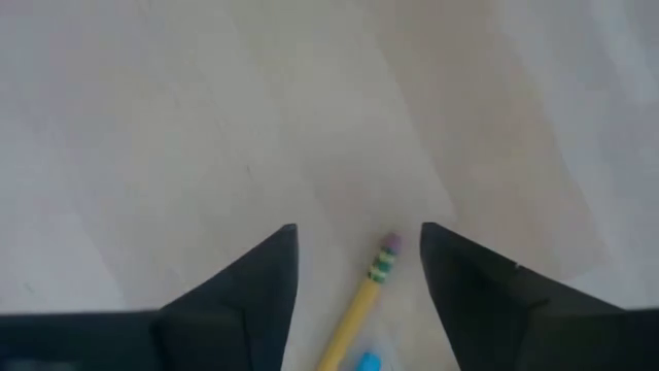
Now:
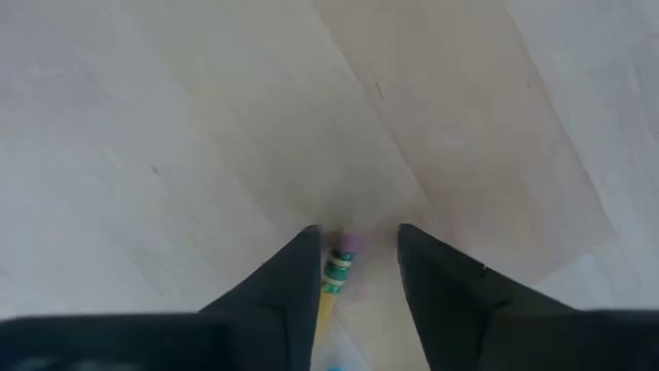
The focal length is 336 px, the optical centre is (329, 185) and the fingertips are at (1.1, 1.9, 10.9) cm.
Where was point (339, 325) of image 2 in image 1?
[377, 313]
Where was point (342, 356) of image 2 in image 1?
[376, 343]
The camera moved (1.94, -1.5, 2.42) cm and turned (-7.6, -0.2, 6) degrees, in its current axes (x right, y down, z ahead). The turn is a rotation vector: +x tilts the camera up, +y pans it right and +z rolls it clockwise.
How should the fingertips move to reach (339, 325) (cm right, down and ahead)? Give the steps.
In image 1: (377, 313)
Lens distortion: small
Corrected for the turn = (377, 313) rotated by (7.6, 0.2, -6) degrees = (387, 259)
Shift in y = 259 - 325 = -66 px
Pixels from centre = 259 - 185 = 74 px
Depth = (focal length * move down - pixels from centre * move ahead) / shift = (336 * (-1.5) - 74 * 2.42) / (-66) = (-504 - 179.08) / (-66) = -683.08 / (-66) = 10.3 cm
Right of the camera = (x - centre x) * depth / focal length = (339 - 329) * 10.3 / 336 = 0.3 cm
Down from the camera = (y - centre y) * depth / focal length = (325 - 185) * 10.3 / 336 = 4.3 cm
From the fingertips = (right, down, depth) - fingertips = (0.3, 4.3, 10.3) - (1.1, 1.9, 10.9) = (-0.8, 2.4, -0.6) cm
Would the fingertips close on that exact spot? no
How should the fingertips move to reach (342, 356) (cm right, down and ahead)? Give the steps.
In image 1: (376, 343)
Lens distortion: small
Corrected for the turn = (376, 343) rotated by (7.6, 0.2, -6) degrees = (388, 286)
Shift in y = 286 - 356 = -70 px
Pixels from centre = 286 - 185 = 101 px
Depth = (focal length * move down - pixels from centre * move ahead) / shift = (336 * (-1.5) - 101 * 2.42) / (-70) = (-504 - 244.42) / (-70) = -748.42 / (-70) = 10.7 cm
Right of the camera = (x - centre x) * depth / focal length = (342 - 329) * 10.7 / 336 = 0.4 cm
Down from the camera = (y - centre y) * depth / focal length = (356 - 185) * 10.7 / 336 = 5.4 cm
From the fingertips = (right, down, depth) - fingertips = (0.4, 5.4, 10.7) - (1.1, 1.9, 10.9) = (-0.7, 3.5, -0.2) cm
Would the fingertips close on that exact spot? no
